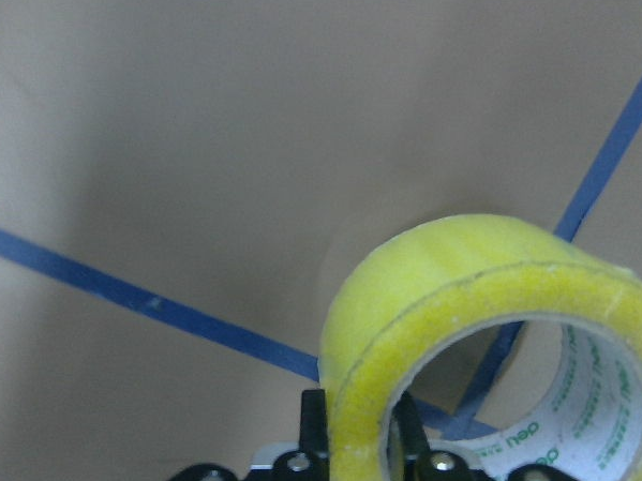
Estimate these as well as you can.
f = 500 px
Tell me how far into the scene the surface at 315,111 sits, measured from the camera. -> The distance between the camera and the surface at 315,111 comes out to 0.186 metres.
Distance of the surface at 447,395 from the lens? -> The surface at 447,395 is at a depth of 0.216 metres.
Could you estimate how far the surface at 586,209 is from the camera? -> The picture puts the surface at 586,209 at a depth of 0.205 metres.
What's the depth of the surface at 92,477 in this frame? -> The camera sees the surface at 92,477 at a depth of 0.210 metres.
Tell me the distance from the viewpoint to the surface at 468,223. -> The camera is separated from the surface at 468,223 by 0.172 metres.
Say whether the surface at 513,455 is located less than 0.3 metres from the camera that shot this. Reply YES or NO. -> YES
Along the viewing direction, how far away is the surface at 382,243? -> The picture puts the surface at 382,243 at a depth of 0.199 metres.
